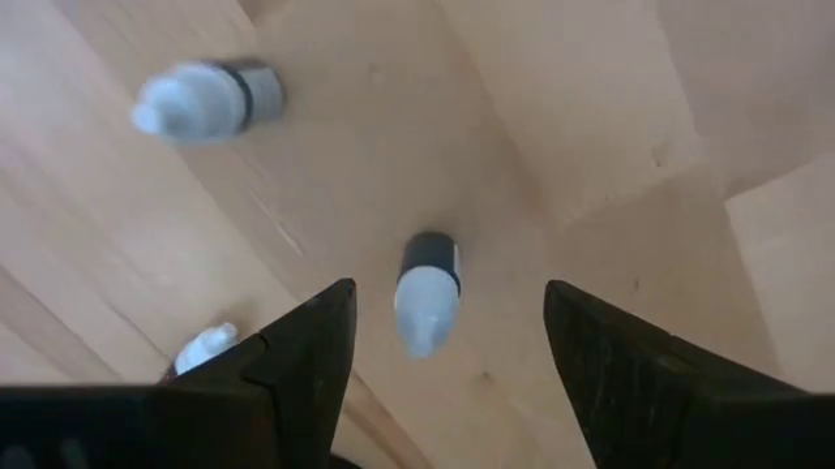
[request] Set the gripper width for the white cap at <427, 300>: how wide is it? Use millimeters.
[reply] 15 millimeters
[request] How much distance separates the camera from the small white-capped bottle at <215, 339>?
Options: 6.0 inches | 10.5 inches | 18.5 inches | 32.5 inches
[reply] 6.0 inches
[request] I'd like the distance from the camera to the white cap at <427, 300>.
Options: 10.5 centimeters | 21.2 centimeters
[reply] 10.5 centimeters
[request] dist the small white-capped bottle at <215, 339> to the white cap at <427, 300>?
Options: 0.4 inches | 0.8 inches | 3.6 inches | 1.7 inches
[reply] 3.6 inches
